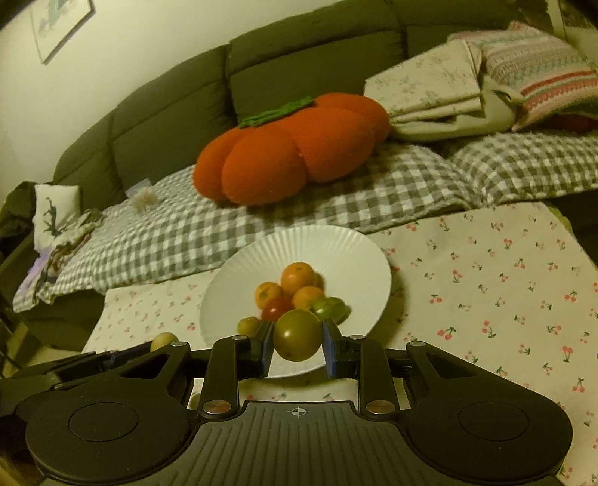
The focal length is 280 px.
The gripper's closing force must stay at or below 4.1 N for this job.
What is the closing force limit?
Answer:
4.1 N
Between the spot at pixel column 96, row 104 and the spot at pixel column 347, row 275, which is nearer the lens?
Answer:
spot at pixel column 347, row 275
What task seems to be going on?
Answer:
The gripper is moving small round fruits to or from a white plate.
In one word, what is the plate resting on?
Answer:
Tablecloth
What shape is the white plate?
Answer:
Round
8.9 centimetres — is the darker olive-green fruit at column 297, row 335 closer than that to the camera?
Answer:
No.
